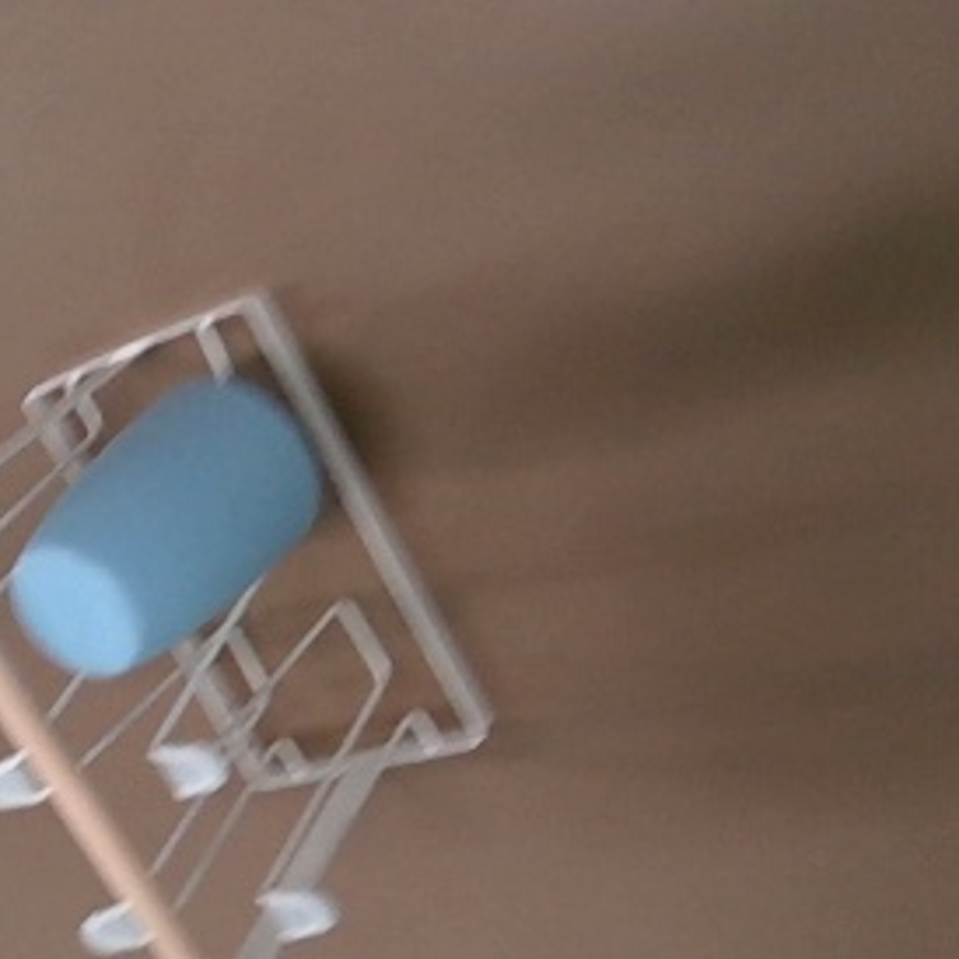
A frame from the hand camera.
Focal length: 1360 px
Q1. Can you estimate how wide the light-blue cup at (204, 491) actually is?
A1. Just about 7.2 cm.

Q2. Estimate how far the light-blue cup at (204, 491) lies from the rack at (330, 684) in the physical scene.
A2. 17.8 cm

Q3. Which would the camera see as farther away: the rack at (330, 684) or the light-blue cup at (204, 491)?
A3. The rack, I'd say.

